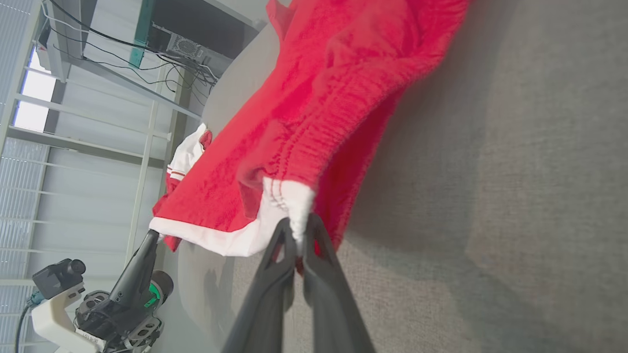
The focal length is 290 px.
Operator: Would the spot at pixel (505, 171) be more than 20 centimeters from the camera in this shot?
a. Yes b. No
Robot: b. No
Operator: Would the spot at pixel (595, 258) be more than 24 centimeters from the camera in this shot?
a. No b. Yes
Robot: a. No
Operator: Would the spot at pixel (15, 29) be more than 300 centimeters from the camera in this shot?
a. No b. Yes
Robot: a. No
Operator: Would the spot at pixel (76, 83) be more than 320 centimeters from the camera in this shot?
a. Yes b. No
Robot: b. No
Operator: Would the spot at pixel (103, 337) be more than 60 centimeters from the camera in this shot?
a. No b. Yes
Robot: a. No
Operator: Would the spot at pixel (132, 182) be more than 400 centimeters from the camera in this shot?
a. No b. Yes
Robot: a. No
